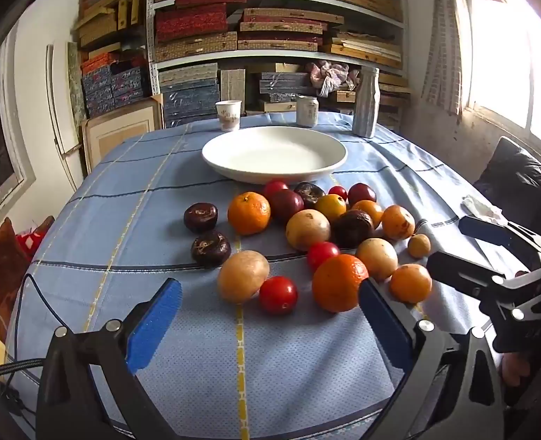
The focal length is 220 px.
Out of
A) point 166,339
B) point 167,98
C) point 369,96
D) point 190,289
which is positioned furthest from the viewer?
point 167,98

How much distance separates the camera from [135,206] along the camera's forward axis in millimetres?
285

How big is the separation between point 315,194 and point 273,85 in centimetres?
129.2

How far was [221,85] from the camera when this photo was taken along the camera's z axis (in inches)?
46.80

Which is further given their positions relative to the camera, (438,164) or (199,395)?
(438,164)

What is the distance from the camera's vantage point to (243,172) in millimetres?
275

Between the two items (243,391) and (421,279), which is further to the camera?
(421,279)

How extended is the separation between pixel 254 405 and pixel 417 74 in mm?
1988

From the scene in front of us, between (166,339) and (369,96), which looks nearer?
(166,339)

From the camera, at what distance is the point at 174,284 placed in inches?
4.04

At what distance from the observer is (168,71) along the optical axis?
1.034 meters

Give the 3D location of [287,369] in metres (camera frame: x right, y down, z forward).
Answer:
(0.012, 0.103, 0.122)

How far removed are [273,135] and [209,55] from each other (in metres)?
1.072

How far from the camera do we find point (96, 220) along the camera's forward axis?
0.839ft

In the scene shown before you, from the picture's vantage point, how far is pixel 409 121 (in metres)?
1.391

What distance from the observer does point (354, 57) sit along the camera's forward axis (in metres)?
1.114

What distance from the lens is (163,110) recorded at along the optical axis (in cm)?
118.5

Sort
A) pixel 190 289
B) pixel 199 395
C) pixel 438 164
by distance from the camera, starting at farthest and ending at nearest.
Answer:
pixel 438 164 → pixel 190 289 → pixel 199 395

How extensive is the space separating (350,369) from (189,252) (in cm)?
19.0

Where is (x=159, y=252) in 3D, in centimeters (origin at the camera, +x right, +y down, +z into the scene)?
(-12.5, 3.6, 21.7)

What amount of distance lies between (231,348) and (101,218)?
0.282 metres

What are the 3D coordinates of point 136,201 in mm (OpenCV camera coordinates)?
(-214, -30, 297)

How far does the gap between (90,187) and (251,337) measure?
0.429m
